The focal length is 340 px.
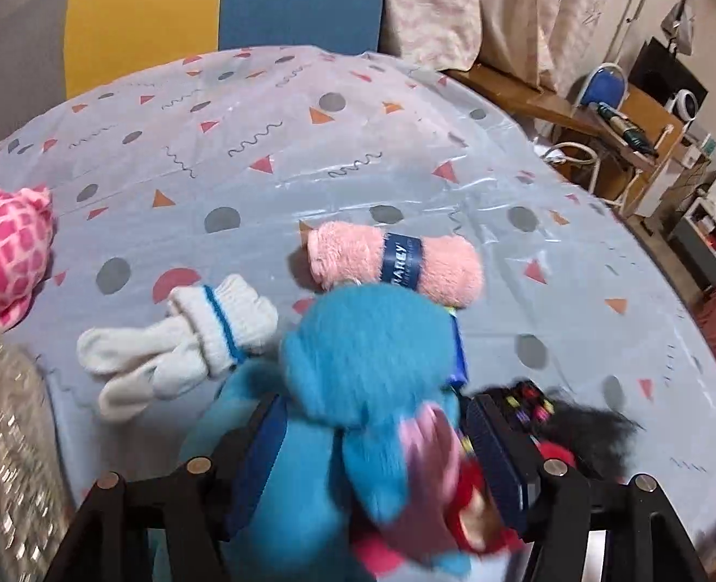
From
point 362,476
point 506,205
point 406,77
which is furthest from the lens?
point 406,77

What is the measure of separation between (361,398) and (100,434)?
169mm

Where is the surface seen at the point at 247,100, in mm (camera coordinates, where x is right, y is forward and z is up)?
(-141, 356, 241)

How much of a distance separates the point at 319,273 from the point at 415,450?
0.135 meters

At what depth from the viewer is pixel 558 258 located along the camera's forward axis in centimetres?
29.8

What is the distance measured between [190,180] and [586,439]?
1.295ft

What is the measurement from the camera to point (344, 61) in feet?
1.473

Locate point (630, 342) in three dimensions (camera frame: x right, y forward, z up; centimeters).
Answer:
(27.5, 25.2, -4.7)

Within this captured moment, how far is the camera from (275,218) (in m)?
0.267

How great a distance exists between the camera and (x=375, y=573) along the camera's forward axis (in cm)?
11.7

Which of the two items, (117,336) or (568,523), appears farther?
(117,336)

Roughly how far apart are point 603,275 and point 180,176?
18.41 inches

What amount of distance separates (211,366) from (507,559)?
206mm

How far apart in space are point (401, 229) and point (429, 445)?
0.203m

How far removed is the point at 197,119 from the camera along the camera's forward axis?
349 millimetres

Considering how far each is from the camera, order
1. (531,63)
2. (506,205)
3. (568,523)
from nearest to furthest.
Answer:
(568,523) → (506,205) → (531,63)

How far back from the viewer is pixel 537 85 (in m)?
0.764

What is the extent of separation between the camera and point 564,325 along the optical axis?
0.819 ft

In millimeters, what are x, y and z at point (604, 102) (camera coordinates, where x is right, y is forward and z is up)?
(1233, 1158, 997)

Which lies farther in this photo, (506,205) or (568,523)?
(506,205)

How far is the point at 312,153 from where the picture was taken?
1.036 feet

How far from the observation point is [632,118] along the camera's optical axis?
3.887 feet

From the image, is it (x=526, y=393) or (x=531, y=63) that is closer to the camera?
(x=526, y=393)
